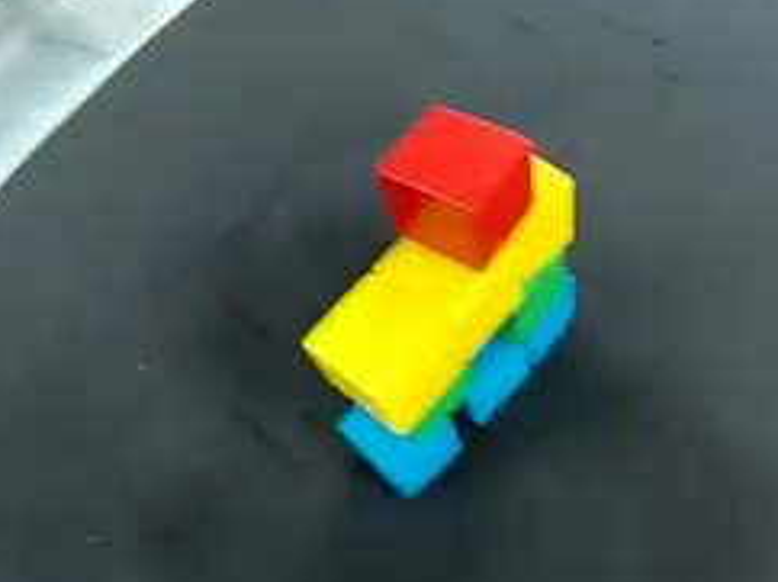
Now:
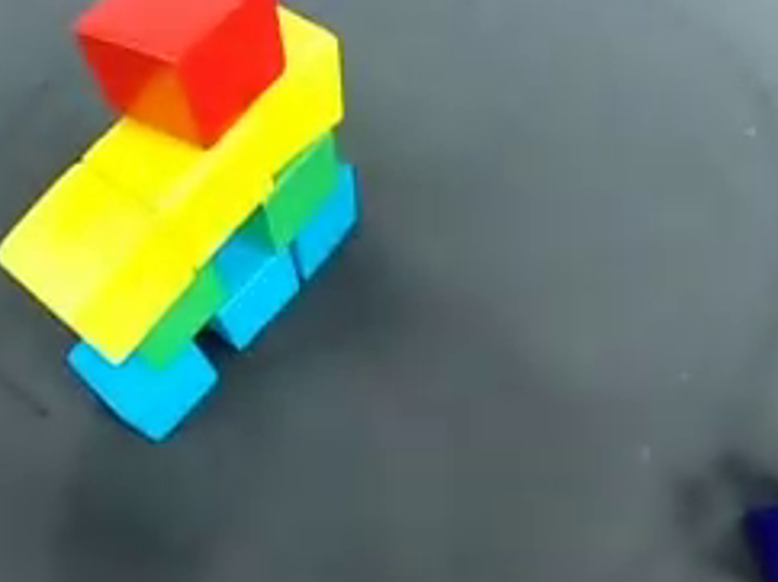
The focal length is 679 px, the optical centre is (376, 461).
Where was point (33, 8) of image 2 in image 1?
[255, 104]
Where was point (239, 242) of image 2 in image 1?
[497, 340]
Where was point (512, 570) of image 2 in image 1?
out of view
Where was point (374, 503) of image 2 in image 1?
[592, 555]
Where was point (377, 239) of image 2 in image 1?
[590, 330]
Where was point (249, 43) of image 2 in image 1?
[516, 189]
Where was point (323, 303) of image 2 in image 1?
[548, 386]
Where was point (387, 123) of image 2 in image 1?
[592, 229]
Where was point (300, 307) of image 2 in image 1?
[529, 389]
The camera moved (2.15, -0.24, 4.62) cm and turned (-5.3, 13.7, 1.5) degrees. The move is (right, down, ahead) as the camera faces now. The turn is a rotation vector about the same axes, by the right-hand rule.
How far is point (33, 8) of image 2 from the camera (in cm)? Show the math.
In image 1: (255, 104)
Lens distortion: too large to triangulate
Estimated depth ≈ 25.9 cm
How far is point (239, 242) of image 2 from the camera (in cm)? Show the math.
In image 1: (497, 340)
Lens distortion: too large to triangulate
Estimated depth ≈ 18.7 cm
